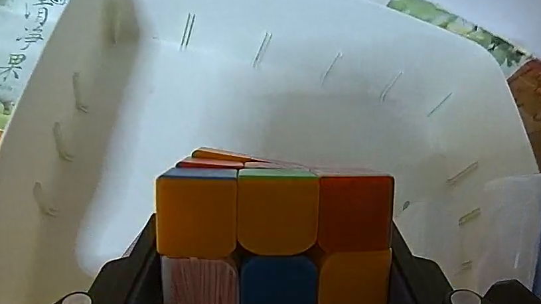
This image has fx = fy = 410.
The real width of the colourful puzzle cube @ 193,200 is roughly 1.7 cm.
The distance separating the colourful puzzle cube @ 193,200 and the white plastic bin @ 174,50 is roughly 23.8 cm.
